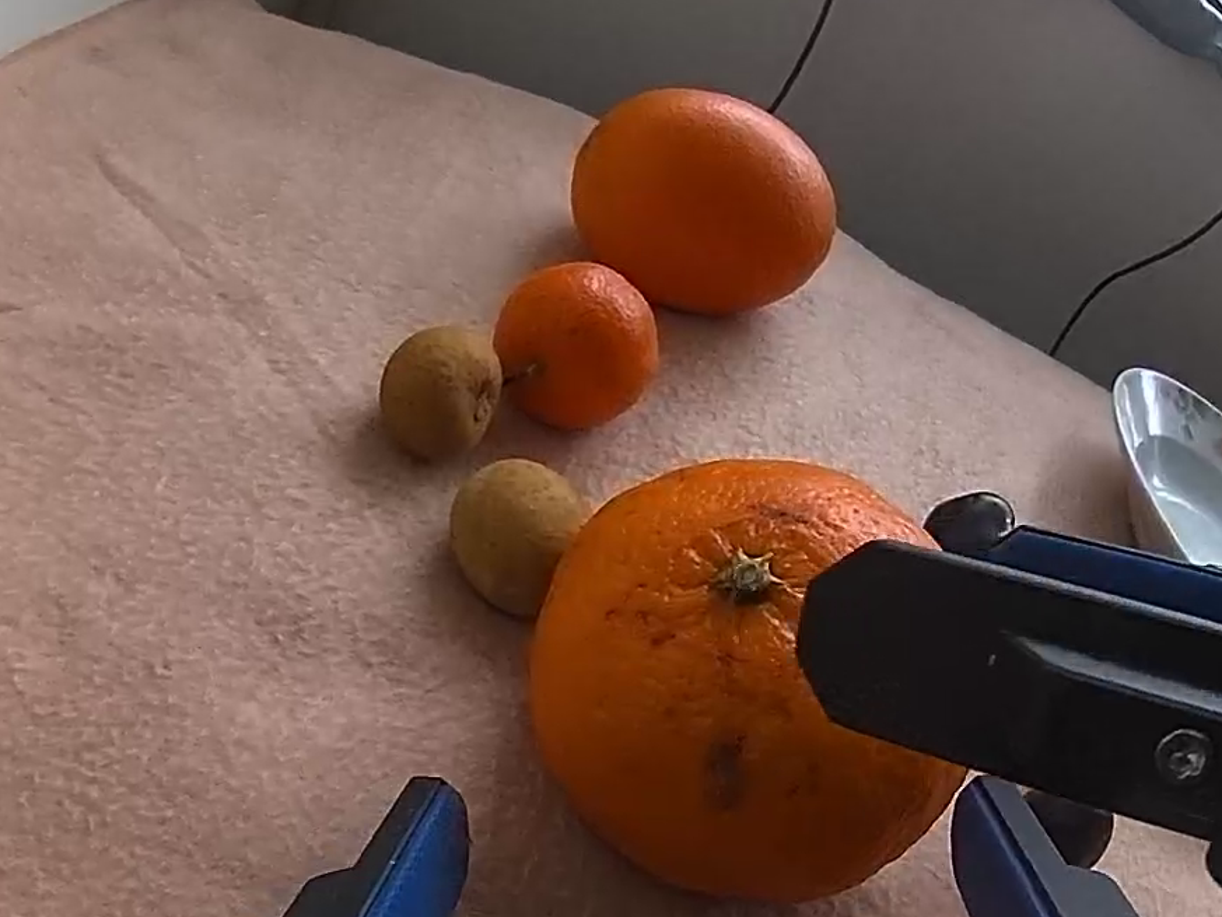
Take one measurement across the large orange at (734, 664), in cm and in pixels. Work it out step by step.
Real span ≈ 6.6 cm
Edge pixels: (707, 462), (767, 899)
Span in pixels = sqrt((767 - 707)^2 + (899 - 462)^2) = 441 px
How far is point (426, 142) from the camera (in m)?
0.239
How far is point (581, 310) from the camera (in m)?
0.174
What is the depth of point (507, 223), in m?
0.230
